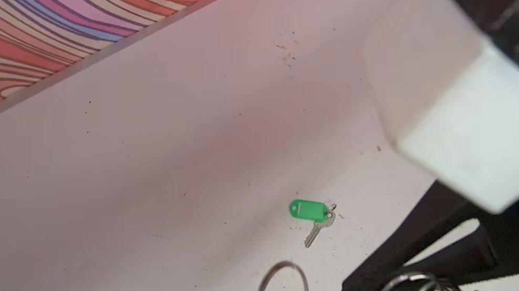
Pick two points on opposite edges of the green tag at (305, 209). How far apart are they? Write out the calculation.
Real size: about 4.9 cm
Endpoints: (289, 207), (328, 213)
Apparent size = sqrt((328 - 289)^2 + (213 - 207)^2) = 39 px
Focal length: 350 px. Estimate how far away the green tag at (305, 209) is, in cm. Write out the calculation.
Depth = focal length * real size / apparent size = 350 * 4.9 / 39 = 44.0 cm
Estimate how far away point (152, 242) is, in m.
0.413
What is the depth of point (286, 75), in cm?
55.9
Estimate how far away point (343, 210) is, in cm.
45.0
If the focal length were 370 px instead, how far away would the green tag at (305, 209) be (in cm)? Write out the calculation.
Depth = focal length * real size / apparent size = 370 * 4.9 / 39 = 46.5 cm
